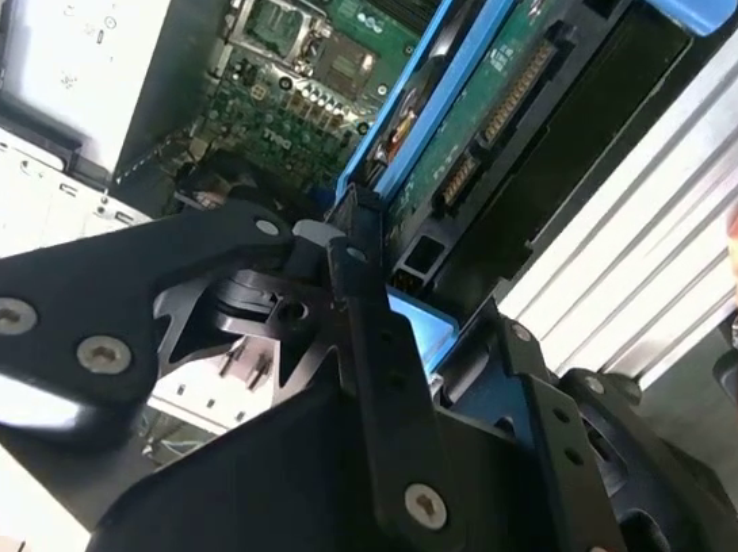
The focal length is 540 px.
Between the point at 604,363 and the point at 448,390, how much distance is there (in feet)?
1.73

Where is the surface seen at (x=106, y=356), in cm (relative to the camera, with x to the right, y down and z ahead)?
(-3.3, 1.0, 6.7)

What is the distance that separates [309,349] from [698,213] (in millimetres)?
504

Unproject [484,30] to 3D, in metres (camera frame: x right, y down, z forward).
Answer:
(0.028, -0.060, 0.131)

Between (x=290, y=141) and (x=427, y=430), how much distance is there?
0.42 metres

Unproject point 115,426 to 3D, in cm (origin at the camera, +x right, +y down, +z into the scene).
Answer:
(-3.0, 1.8, 6.5)

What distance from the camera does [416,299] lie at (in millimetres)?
131

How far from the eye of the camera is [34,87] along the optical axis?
1.054 ft

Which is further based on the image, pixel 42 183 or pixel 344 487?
pixel 42 183

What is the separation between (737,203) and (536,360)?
480 millimetres

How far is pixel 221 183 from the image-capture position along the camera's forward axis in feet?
1.28

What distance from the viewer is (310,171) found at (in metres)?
0.48

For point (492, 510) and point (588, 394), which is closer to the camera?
point (492, 510)

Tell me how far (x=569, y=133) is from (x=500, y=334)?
0.151 feet

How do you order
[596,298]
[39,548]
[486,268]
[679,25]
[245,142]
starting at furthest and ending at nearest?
[596,298] > [245,142] > [486,268] > [679,25] > [39,548]

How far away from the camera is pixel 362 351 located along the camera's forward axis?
8.5cm

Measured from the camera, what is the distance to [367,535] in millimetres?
61

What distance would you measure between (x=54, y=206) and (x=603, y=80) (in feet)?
1.89

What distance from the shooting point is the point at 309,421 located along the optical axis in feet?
0.25

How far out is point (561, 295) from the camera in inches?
21.58

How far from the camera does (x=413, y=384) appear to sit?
3.28 inches

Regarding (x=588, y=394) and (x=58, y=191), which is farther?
(x=58, y=191)

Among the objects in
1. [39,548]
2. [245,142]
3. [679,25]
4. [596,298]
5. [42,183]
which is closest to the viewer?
[39,548]
